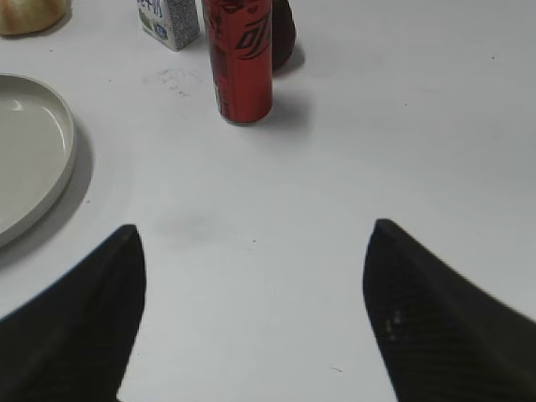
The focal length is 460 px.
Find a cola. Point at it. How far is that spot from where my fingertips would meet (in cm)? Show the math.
Where the fingertips would meet: pixel (256, 260), depth ≈ 12.1 cm
Cola: pixel (237, 40), depth ≈ 36.4 cm
Forward = object depth - fingertip depth = 36.4 - 12.1 = 24.3 cm
Right of the fingertips ≈ -1.7 cm
Down from the fingertips ≈ -12.3 cm
Straight-line distance = sqrt(forward^2 + right^2 + down^2) = sqrt(24.3^2 + (-1.7)^2 + (-12.3)^2) = 27.3 cm
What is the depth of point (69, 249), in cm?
36.6
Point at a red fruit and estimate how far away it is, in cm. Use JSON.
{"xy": [280, 26], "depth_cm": 45.0}
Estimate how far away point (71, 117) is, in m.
0.41
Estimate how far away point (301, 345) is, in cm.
31.5
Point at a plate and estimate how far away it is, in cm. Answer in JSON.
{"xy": [15, 157], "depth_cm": 42.0}
